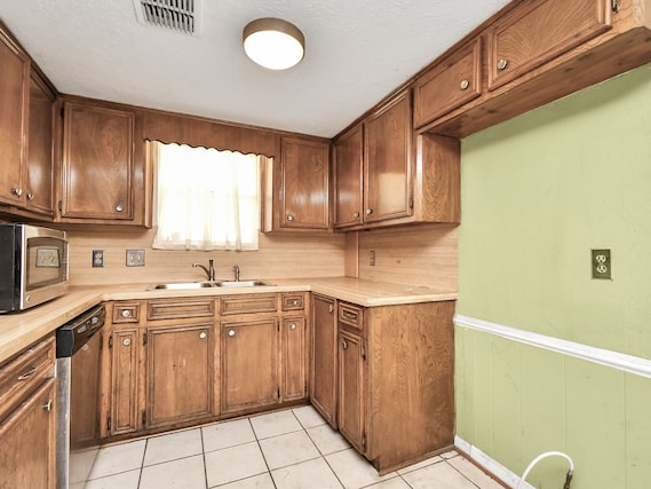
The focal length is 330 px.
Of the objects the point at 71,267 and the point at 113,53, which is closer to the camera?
the point at 113,53

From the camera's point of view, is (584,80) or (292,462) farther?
(292,462)

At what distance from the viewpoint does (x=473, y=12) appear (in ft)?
4.58

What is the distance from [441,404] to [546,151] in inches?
57.7

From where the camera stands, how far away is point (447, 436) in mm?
1943

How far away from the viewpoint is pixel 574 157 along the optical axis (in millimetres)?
1404

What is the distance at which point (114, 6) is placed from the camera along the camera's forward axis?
140 cm

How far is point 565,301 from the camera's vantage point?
143 cm

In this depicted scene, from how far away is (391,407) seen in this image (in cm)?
179

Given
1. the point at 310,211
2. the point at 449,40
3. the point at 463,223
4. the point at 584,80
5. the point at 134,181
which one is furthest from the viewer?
the point at 310,211

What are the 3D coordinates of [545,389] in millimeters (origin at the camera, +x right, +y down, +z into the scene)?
(1000, 661, 1496)

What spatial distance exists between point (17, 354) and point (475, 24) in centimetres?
217

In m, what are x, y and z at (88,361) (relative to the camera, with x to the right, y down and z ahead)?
(-1.18, 0.58, 1.68)

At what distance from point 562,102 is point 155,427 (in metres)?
2.83

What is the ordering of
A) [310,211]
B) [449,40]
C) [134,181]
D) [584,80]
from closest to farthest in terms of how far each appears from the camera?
[584,80]
[449,40]
[134,181]
[310,211]

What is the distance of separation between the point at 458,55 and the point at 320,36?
0.67 metres

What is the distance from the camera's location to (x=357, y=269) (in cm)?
313

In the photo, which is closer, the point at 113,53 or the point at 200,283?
the point at 113,53

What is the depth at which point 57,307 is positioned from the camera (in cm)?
154

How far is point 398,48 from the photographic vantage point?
1.66 metres

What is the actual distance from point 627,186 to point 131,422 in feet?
9.11

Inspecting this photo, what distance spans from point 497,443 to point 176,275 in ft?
8.00

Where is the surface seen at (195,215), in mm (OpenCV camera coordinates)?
(-1047, -230, 2689)
